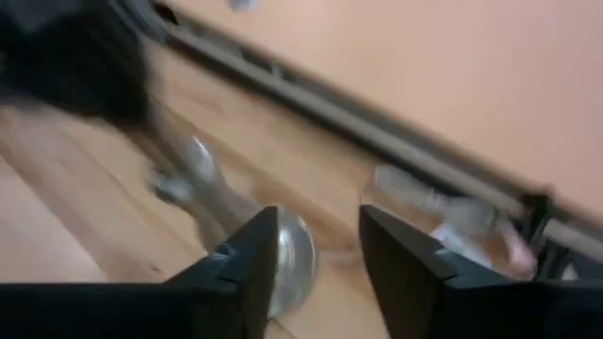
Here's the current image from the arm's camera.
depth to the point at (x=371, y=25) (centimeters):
55.9
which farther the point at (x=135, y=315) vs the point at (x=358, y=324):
point at (x=358, y=324)
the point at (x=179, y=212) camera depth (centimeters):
42.4
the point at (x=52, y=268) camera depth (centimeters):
40.0
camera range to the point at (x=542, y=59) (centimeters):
41.6
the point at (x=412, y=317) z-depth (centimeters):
7.2
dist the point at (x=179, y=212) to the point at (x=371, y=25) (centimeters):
45.8
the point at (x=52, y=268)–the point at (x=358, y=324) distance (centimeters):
39.7
